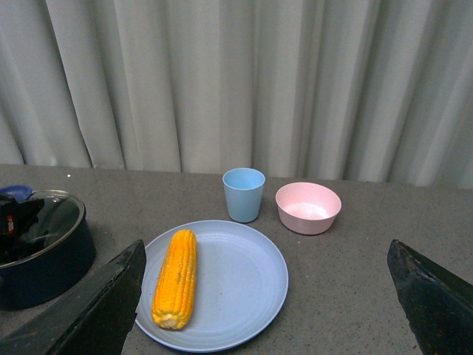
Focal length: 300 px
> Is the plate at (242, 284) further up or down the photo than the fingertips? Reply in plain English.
The plate at (242, 284) is further down in the photo.
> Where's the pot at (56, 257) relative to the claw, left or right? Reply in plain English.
To reach the pot at (56, 257), the hand has to go left.
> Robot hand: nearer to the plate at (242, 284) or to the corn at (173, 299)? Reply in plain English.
In the comparison of the plate at (242, 284) and the corn at (173, 299), the gripper's nearest is the corn.
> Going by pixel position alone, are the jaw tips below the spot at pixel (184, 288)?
No.
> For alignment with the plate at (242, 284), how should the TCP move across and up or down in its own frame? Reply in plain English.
In the gripper frame, pointing the fingers straight at the plate at (242, 284) calls for a shift of 1 mm left and 276 mm down.
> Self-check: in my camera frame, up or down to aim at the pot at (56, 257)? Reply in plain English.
To point straight at the pot at (56, 257), the robot's hand shifts in its camera picture down.
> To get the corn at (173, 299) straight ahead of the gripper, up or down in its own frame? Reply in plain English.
To aim directly at the corn at (173, 299), the end effector must shift, in its own frame, down.
